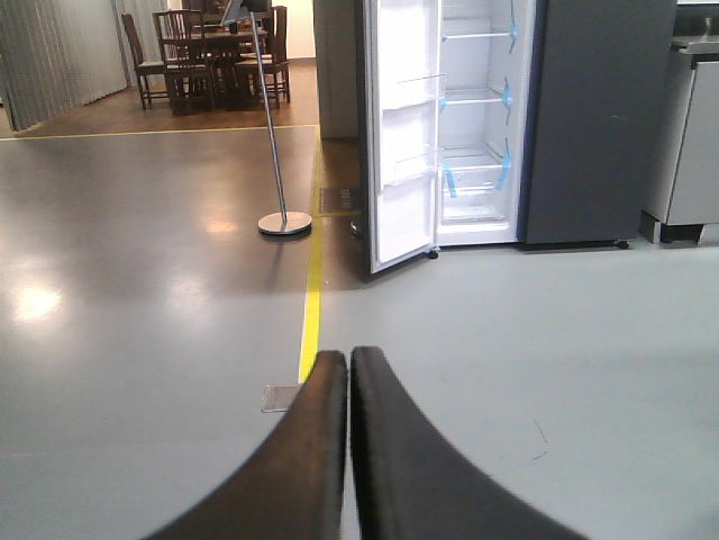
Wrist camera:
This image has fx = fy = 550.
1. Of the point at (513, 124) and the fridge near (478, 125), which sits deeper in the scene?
fridge near (478, 125)
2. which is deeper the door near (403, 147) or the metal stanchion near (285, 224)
metal stanchion
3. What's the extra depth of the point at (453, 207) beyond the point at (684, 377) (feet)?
2.8
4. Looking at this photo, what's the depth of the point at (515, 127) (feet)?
7.2
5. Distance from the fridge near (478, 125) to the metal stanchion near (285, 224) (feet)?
3.4
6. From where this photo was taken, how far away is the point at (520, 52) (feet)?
6.9
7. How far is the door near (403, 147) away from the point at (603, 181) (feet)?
2.8
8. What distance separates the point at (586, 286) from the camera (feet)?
6.6
